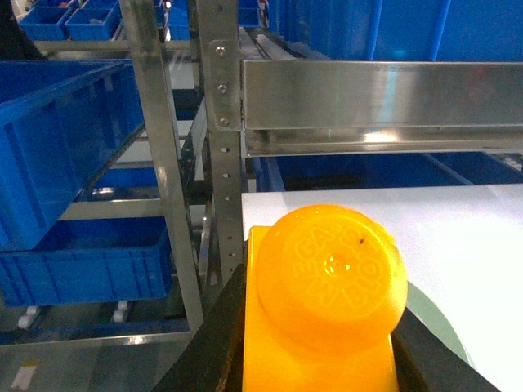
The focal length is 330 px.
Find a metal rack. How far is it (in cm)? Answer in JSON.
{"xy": [164, 163], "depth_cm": 49.3}
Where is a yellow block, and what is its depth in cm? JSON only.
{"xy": [327, 295], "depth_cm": 6.1}
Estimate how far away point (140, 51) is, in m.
0.397
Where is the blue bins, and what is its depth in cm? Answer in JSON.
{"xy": [57, 139], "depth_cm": 45.9}
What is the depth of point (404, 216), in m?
0.420
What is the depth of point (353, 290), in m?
0.062
